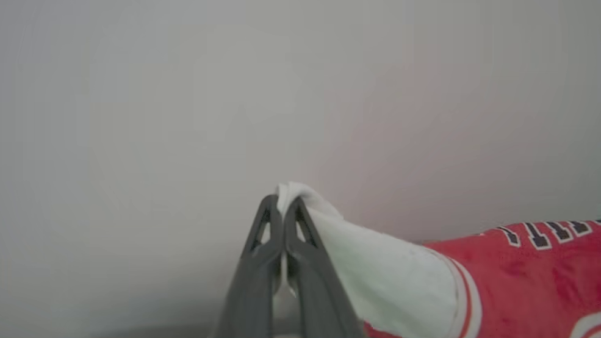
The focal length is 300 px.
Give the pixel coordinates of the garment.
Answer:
(542, 288)

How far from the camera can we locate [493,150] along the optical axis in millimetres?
316

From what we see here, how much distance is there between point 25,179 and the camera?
28.9cm

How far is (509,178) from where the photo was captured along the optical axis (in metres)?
0.344

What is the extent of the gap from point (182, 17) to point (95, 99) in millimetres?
109

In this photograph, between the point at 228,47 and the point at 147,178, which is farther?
the point at 147,178

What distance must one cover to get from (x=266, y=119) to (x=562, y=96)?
28.0 centimetres

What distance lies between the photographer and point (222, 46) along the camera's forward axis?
23.4 cm

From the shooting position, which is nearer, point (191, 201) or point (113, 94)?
point (113, 94)

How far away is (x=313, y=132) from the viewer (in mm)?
285

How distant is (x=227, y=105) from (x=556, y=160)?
1.168 feet

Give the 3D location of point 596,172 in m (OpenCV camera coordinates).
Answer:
(0.352, 0.004, 0.357)

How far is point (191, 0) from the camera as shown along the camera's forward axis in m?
0.214

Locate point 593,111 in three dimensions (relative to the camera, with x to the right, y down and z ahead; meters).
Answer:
(0.292, -0.057, 0.300)

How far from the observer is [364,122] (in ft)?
0.932

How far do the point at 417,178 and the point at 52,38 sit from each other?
35.7 cm

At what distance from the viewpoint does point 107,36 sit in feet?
0.730

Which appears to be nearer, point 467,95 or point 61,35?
point 61,35
